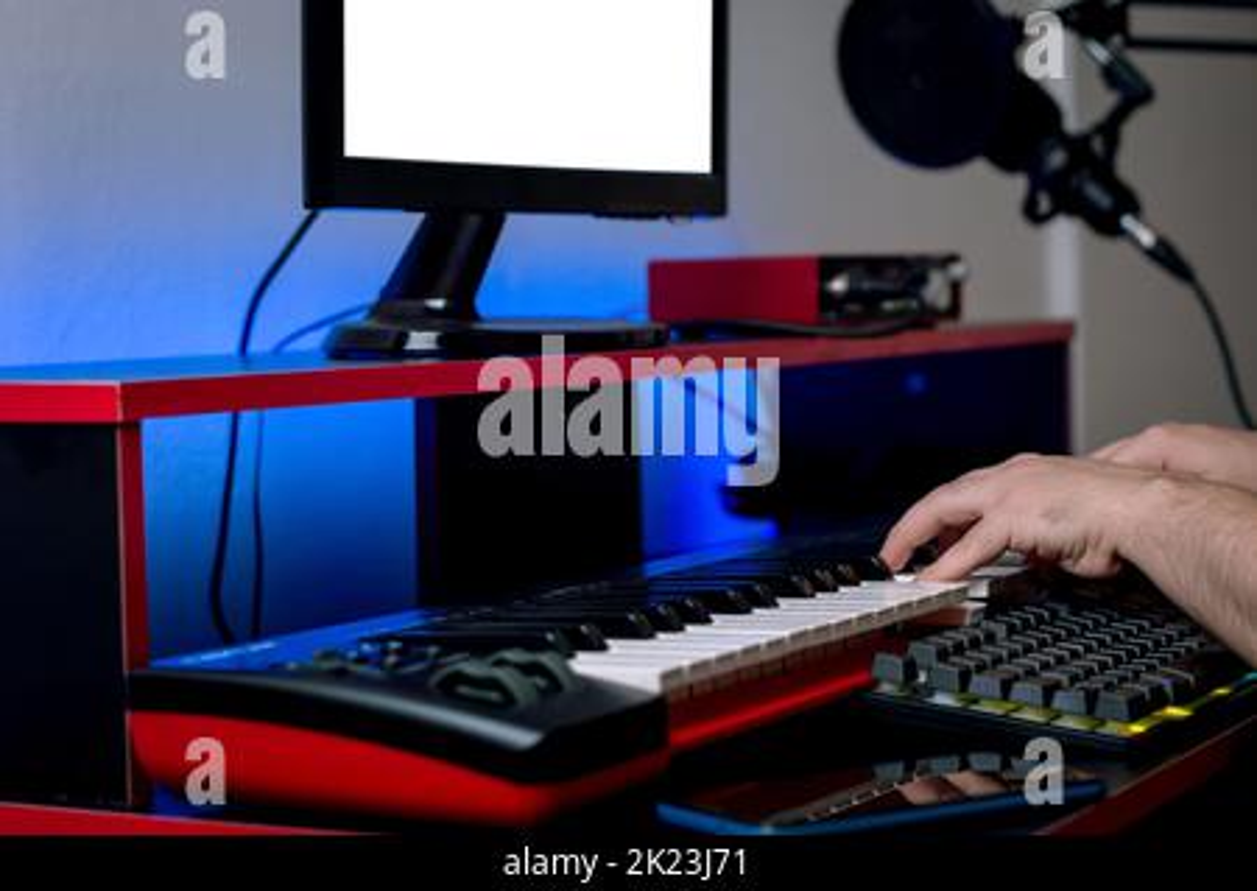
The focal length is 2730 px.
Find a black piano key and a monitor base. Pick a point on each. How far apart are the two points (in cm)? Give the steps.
Black piano key: pixel (481, 641), depth ≈ 137.6 cm
Monitor base: pixel (487, 339), depth ≈ 164.8 cm
Difference across the image ≈ 16.3 cm
Depth difference = 164.8 − 137.6 = 27.2 cm
Straight-line distance = √(difference across the image² + depth difference²) = √(16.3² + 27.2²) = 31.7 cm
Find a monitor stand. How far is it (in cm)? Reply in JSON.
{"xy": [453, 311], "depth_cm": 173.1}
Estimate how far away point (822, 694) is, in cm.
143.8
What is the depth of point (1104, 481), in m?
1.59
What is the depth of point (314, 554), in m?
1.93
